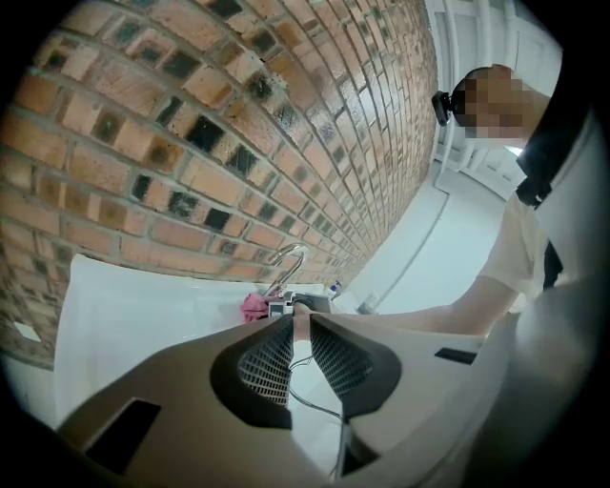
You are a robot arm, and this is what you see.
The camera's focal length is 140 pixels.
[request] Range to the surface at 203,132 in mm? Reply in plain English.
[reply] It's about 162 millimeters away.
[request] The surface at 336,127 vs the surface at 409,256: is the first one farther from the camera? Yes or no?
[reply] No
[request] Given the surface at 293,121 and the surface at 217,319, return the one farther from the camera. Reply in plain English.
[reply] My answer is the surface at 217,319.
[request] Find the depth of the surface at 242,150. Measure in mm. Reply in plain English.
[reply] Its depth is about 217 millimeters.
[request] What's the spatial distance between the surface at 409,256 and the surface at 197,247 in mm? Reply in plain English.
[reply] 1754 millimeters
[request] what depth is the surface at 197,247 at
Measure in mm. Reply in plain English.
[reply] Maybe 268 millimeters.
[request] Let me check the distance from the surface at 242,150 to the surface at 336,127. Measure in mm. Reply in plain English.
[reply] Straight line: 243 millimeters.
